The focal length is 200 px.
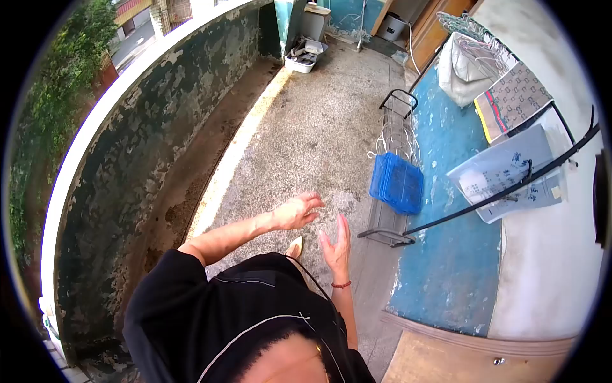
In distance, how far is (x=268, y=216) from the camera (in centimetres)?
41.8

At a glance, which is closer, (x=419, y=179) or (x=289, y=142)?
(x=419, y=179)

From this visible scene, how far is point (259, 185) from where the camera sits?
1.465 m

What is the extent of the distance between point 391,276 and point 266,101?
1.941 m

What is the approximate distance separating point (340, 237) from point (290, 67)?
7.147 feet

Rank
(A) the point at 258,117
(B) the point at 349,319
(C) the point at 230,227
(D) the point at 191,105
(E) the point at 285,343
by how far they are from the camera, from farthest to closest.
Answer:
(A) the point at 258,117
(D) the point at 191,105
(B) the point at 349,319
(C) the point at 230,227
(E) the point at 285,343

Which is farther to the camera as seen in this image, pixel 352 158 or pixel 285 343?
pixel 352 158

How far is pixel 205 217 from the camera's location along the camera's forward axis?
1.319 metres

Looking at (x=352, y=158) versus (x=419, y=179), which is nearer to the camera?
(x=419, y=179)

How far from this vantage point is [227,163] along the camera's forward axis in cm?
146.4

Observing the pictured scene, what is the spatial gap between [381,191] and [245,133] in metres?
1.197

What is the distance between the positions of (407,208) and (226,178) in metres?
1.394

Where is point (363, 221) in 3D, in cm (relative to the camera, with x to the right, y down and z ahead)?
(43.2, 18.3, 152.6)

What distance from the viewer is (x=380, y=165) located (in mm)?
1367

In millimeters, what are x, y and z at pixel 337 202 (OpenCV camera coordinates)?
(219, 31, 1539)

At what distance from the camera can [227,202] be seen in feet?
4.560

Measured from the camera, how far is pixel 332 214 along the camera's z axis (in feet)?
4.978

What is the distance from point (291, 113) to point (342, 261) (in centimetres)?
159.6

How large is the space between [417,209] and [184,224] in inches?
71.20

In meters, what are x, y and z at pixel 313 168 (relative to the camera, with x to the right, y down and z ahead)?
(0.027, -0.246, 1.589)

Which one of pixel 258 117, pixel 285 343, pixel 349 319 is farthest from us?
pixel 258 117

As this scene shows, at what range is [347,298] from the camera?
1.426ft

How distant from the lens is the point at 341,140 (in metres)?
1.762
